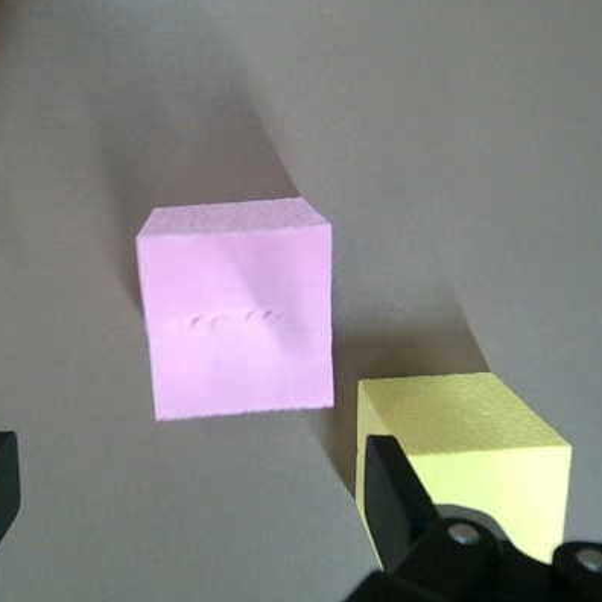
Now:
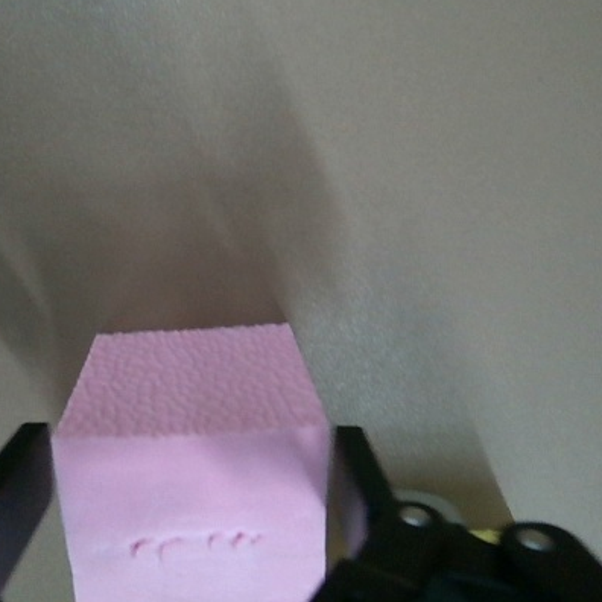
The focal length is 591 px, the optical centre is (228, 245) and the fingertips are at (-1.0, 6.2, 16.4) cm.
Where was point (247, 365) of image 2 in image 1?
[270, 211]
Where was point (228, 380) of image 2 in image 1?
[257, 215]
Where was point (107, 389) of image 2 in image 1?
[169, 223]
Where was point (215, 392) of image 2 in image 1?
[247, 219]
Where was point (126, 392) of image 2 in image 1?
[183, 223]
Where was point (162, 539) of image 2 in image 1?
[214, 316]
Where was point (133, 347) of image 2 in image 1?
[183, 210]
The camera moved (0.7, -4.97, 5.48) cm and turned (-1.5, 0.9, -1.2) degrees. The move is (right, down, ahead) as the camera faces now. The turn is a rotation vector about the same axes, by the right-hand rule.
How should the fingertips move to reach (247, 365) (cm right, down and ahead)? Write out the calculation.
Same point in image 1: (270, 211)
Lens distortion: small
Without the rotation = (270, 211) rotated by (1.5, -0.9, 1.2) degrees = (262, 196)
Disparity in y = 196 - 365 = -169 px
Pixels from centre = 196 - 245 = -49 px
Depth = (focal length * move down - pixels from centre * move ahead) / disparity = (591 * (-4.97) - (-49) * 5.48) / (-169) = (-2937.27 - (-268.52)) / (-169) = -2668.75 / (-169) = 15.8 cm
Right of the camera = (x - centre x) * depth / focal length = (247 - 228) * 15.8 / 591 = 0.5 cm
Down from the camera = (y - centre y) * depth / focal length = (365 - 245) * 15.8 / 591 = 3.2 cm
Offset = (right, down, depth) - fingertips = (0.5, 3.2, 15.8) - (-1.0, 6.2, 16.4) = (1.5, -3.0, -0.6) cm
If I closed now, would that point be between the fingertips? no
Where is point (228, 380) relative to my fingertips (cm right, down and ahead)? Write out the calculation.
Same point in image 1: (257, 215)
Lens distortion: small
Without the rotation = (257, 215) rotated by (1.5, -0.9, 1.2) degrees = (249, 200)
Disparity in y = 200 - 380 = -180 px
Pixels from centre = 200 - 245 = -45 px
Depth = (focal length * move down - pixels from centre * move ahead) / disparity = (591 * (-4.97) - (-45) * 5.48) / (-180) = (-2937.27 - (-246.6)) / (-180) = -2690.67 / (-180) = 14.9 cm
Right of the camera = (x - centre x) * depth / focal length = (228 - 228) * 14.9 / 591 = 0.0 cm
Down from the camera = (y - centre y) * depth / focal length = (380 - 245) * 14.9 / 591 = 3.4 cm
Offset = (right, down, depth) - fingertips = (0.0, 3.4, 14.9) - (-1.0, 6.2, 16.4) = (1.0, -2.8, -1.5) cm
If I closed now, would that point be between the fingertips? no
